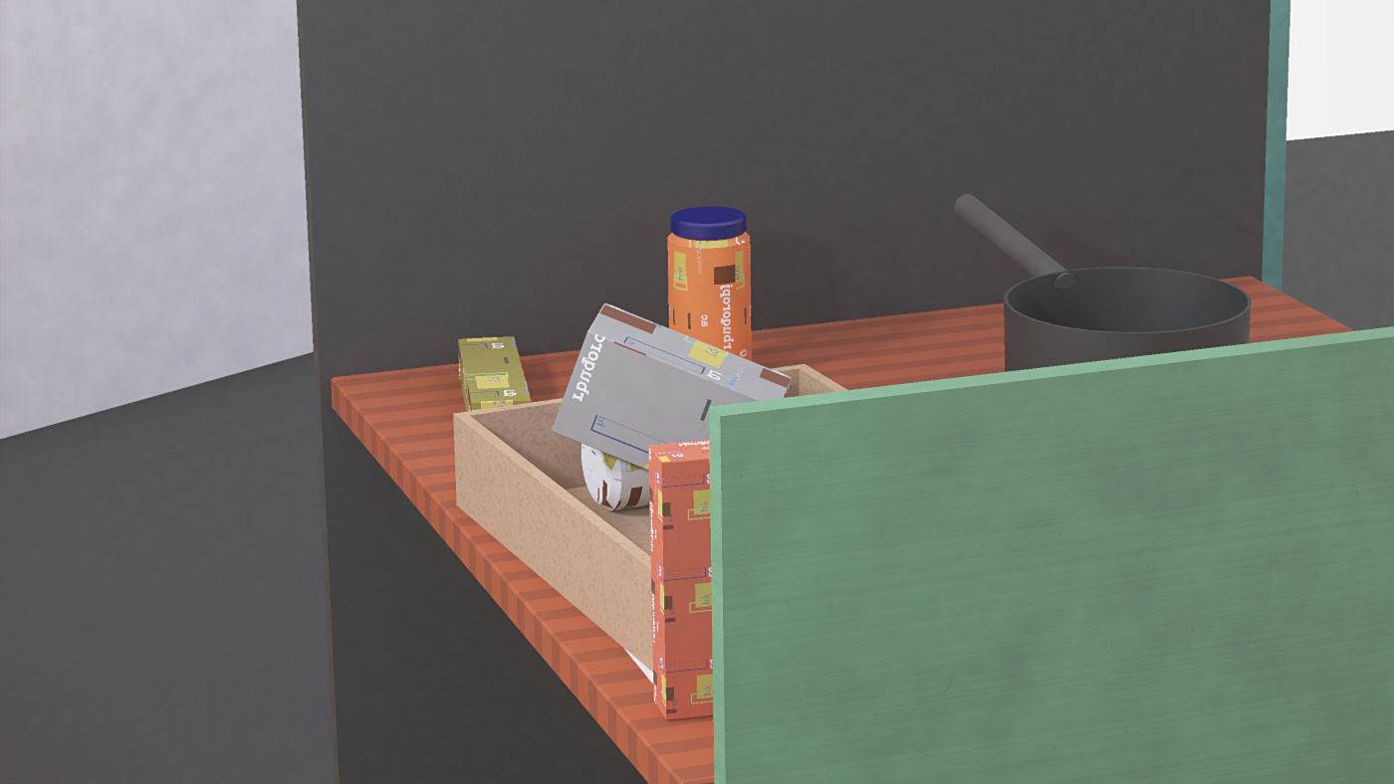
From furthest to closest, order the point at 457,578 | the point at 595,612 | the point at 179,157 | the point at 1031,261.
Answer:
the point at 179,157 > the point at 457,578 > the point at 1031,261 > the point at 595,612

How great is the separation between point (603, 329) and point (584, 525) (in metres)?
0.20

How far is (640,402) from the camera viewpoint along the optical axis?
270.1 centimetres

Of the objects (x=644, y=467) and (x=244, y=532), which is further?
(x=244, y=532)

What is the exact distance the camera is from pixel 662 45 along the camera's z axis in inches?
124.99

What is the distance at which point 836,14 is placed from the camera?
3220 mm

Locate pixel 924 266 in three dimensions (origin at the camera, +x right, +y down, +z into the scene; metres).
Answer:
(0.208, -0.115, 3.317)

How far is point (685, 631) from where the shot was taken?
7.796 feet

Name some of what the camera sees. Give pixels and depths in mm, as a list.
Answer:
- box (652, 387): 2695 mm

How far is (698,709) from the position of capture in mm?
2395

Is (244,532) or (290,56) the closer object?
(244,532)

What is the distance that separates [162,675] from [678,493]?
9.032ft

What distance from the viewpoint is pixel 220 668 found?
16.423 ft

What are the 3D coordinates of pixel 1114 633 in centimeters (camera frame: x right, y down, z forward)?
(25.8, 14.9, 223.3)

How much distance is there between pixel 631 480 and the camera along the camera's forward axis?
276.0 cm

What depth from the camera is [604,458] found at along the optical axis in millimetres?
2765

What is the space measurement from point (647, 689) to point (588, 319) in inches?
32.40

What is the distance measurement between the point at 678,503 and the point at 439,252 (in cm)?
86.0
